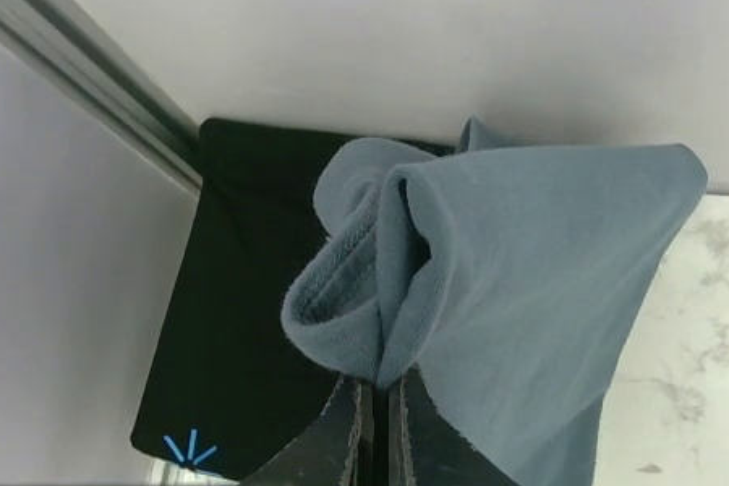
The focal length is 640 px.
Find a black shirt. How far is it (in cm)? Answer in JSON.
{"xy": [238, 326], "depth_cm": 41.2}
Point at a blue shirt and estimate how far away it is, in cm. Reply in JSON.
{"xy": [512, 295], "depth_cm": 18.5}
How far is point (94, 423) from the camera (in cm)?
41.5
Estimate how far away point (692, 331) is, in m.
0.373
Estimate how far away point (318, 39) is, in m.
0.311
